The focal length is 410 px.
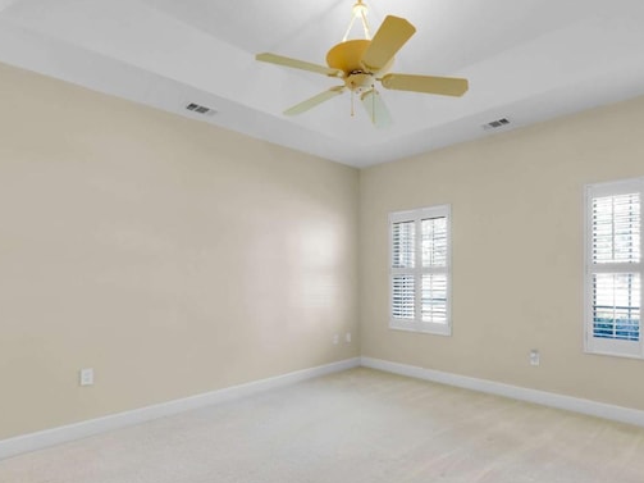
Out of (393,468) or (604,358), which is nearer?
(393,468)

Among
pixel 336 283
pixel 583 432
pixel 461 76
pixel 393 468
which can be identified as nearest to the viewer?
pixel 393 468

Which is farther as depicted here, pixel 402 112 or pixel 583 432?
pixel 402 112

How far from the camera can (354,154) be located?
16.9ft

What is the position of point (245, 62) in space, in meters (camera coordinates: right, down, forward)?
(-0.65, -1.54, 3.59)

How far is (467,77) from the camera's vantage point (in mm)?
3673

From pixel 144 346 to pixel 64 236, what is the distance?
44.3 inches

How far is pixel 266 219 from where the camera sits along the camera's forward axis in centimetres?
470

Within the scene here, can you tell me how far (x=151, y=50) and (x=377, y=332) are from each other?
4.04 m

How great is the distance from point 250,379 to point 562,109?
4.13m

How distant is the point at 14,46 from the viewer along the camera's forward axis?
9.71 feet

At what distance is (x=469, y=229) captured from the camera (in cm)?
452

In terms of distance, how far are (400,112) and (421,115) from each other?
261 mm

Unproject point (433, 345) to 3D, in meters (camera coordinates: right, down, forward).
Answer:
(1.35, 1.25, 4.79)

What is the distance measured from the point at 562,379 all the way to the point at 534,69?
2.82 metres

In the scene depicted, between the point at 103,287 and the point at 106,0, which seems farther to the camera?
the point at 103,287

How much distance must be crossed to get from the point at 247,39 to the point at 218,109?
2.47 ft

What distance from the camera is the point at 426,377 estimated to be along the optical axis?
480 centimetres

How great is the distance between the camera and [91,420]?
11.1 feet

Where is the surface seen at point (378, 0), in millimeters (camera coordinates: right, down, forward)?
(397, -1661, 2830)

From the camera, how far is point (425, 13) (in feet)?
9.68

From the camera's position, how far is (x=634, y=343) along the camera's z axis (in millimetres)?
3276

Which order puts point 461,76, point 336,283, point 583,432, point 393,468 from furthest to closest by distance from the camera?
point 336,283 > point 461,76 > point 583,432 > point 393,468
